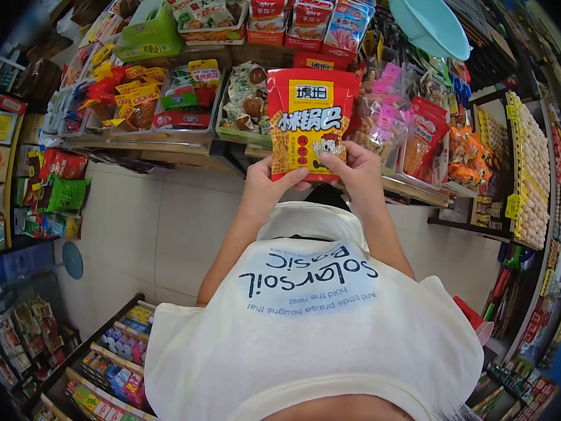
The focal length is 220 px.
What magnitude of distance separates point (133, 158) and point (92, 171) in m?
1.069

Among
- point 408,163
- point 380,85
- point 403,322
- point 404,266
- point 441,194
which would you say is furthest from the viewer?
point 441,194

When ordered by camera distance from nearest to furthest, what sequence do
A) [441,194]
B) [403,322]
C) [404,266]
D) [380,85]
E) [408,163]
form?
[403,322]
[404,266]
[380,85]
[408,163]
[441,194]

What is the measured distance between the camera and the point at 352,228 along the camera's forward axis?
0.464 metres

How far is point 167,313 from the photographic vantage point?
283 millimetres

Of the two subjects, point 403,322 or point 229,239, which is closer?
point 403,322

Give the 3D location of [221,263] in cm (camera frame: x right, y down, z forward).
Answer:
(-10.2, 9.1, 35.8)

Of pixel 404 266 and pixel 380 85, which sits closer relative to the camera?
pixel 404 266

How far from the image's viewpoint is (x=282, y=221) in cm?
44.5

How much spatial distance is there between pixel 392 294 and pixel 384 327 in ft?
0.211

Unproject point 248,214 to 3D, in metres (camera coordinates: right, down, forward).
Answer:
(-0.049, 0.007, 0.323)

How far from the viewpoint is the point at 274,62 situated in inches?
17.21

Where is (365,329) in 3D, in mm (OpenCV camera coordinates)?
(82, 115, 175)

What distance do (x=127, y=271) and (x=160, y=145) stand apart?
146.2 cm

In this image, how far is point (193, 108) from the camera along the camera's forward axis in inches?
17.17

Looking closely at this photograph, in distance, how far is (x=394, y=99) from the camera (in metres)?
0.398

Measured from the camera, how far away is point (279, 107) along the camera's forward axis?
272 mm

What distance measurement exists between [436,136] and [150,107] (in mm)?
753

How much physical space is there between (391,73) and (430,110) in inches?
5.81

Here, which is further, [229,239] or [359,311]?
[229,239]

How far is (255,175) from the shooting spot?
12.81 inches

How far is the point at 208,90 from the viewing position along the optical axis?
44.7 cm

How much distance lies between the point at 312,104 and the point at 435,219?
5.659ft
